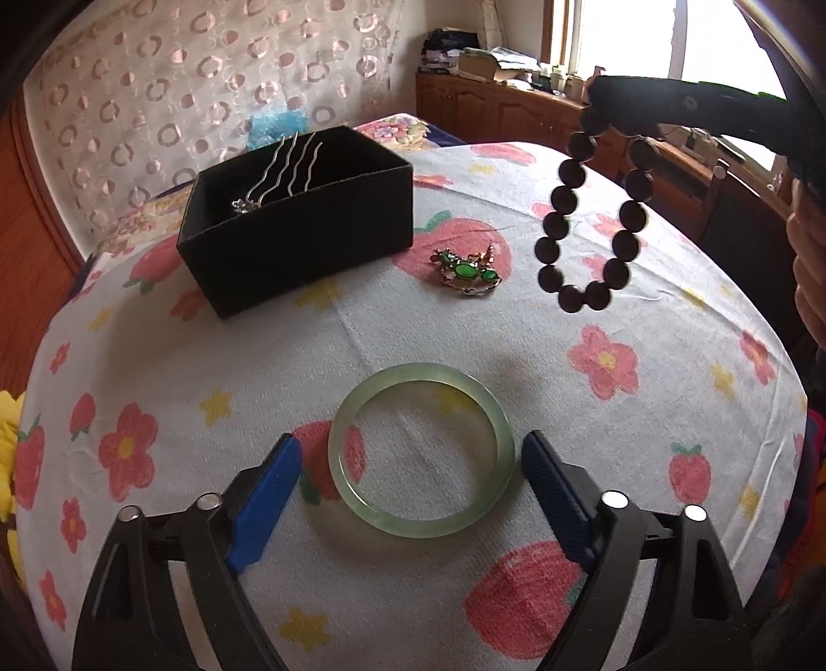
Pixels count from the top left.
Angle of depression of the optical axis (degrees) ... 52°
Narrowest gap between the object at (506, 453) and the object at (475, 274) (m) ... 0.049 m
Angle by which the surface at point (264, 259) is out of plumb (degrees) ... 1°
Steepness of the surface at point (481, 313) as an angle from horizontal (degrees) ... 0°
